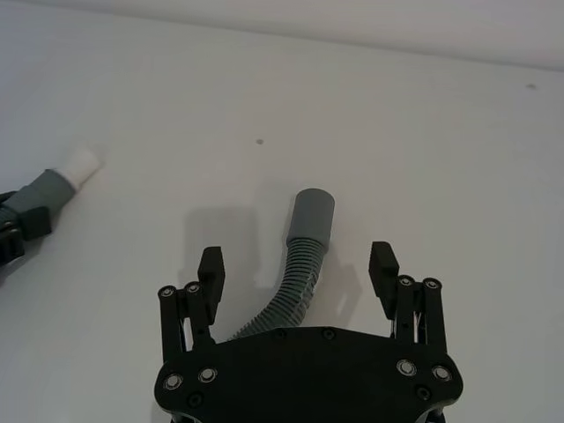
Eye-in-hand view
Operator: camera to the plain open cuff at (310, 211) distance pls
I need it in cm.
Robot: 23.7 centimetres
Operator: Looking at this photo, what's the depth of the point at (483, 122), in cm?
Robot: 32.1 centimetres
Operator: Can you tell how far the point at (457, 336) is from the camera, in cm?
Robot: 22.3 centimetres
Operator: Figure out whether the point at (495, 267) or the point at (57, 159) is nearer the camera.
Robot: the point at (495, 267)
Operator: From the viewpoint of this shot, is the point at (462, 116) under 10 centimetres away?
Robot: no
Operator: How far away does the point at (266, 266) sit from the point where this was shot, in cm?
Robot: 24.5 centimetres
Operator: How far is the point at (524, 236) from where the picture was taken, in cm?
Robot: 25.9 centimetres
